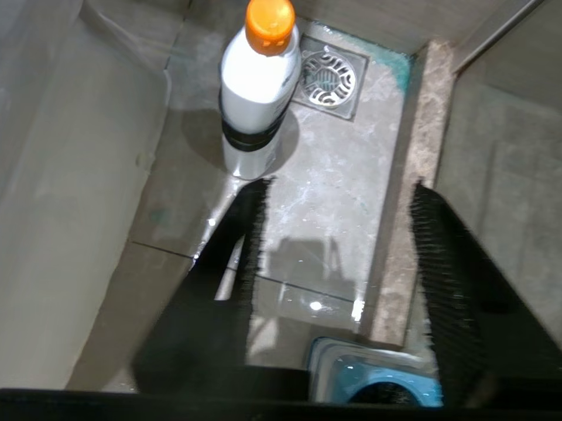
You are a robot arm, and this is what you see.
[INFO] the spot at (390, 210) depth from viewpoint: 49 cm
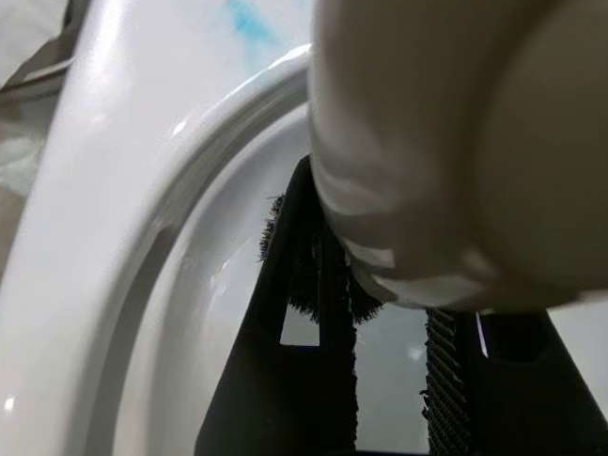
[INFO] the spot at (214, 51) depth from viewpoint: 25 cm
